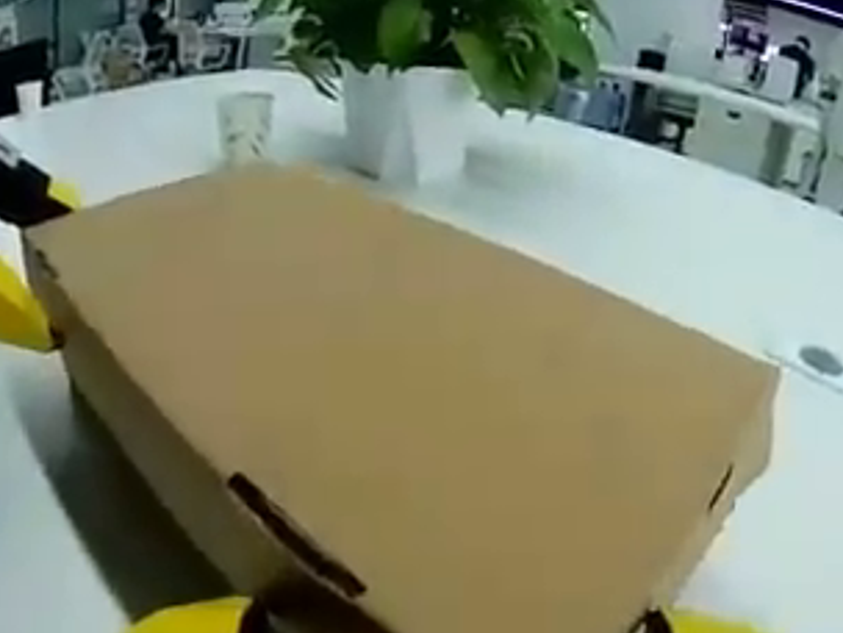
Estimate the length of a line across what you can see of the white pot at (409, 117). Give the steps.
True size: about 13.0 cm
Edges: (348, 127), (467, 127)
Size in pixels = 467 - 348 = 119 px
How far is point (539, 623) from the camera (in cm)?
8.9
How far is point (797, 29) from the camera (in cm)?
501.1
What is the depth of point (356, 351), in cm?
14.5
